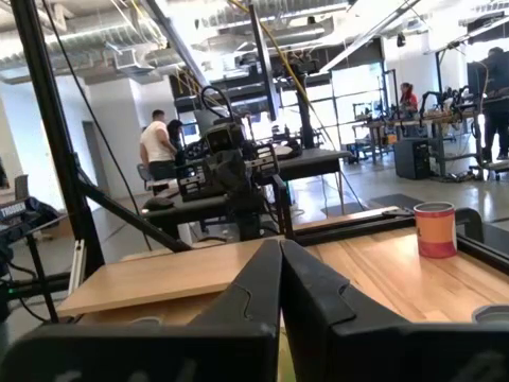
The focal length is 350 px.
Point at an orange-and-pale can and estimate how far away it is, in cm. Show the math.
Pixel: (435, 212)
Edge pixels: (433, 201), (437, 258)
Size in the image = sqrt((437 - 433)^2 + (258 - 201)^2) = 57 px
Actual size: about 10.1 cm
Distance = focal length * actual size / size in the image = 350 * 10.1 / 57 = 62.0 cm
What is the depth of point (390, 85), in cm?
522.9
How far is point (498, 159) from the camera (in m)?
4.219
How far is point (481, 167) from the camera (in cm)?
413.6
